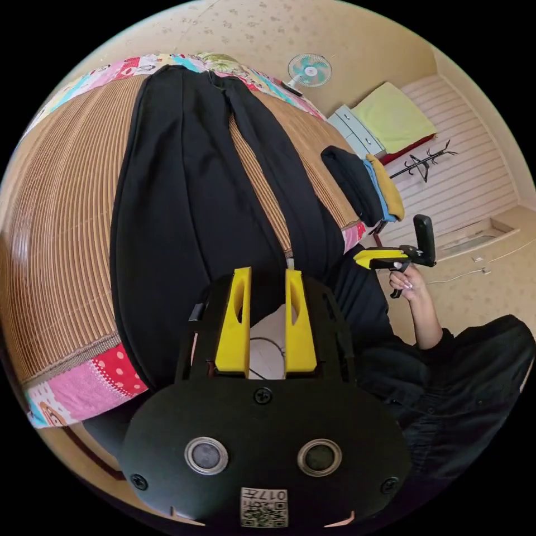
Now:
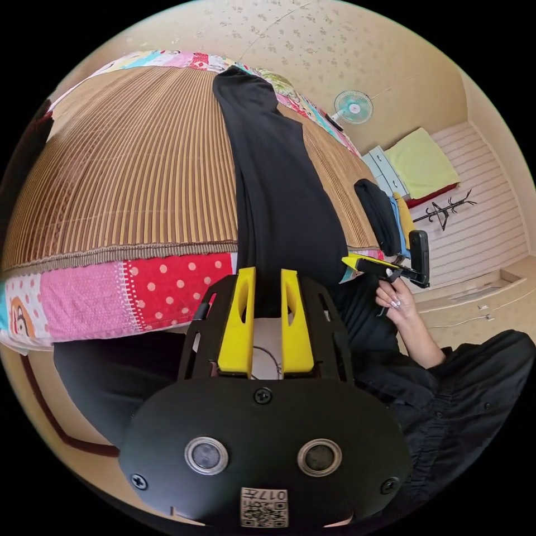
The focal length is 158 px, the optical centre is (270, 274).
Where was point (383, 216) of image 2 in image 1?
[359, 185]
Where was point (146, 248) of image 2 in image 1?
[99, 343]
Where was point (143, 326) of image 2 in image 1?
[131, 395]
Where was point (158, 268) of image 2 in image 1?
[116, 355]
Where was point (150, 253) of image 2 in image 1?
[104, 346]
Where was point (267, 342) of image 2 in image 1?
[264, 331]
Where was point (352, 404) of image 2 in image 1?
on the gripper
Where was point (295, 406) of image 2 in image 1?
on the gripper
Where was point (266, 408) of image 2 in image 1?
on the gripper
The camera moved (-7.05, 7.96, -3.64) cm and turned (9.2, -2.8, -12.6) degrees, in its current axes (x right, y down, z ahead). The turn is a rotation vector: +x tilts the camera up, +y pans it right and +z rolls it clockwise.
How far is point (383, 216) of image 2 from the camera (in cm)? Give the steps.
In image 1: (359, 185)
Lens distortion: too large to triangulate
Estimated depth ≈ 60.7 cm
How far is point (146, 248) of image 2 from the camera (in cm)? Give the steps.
In image 1: (99, 343)
Lens distortion: too large to triangulate
Estimated depth ≈ 14.0 cm
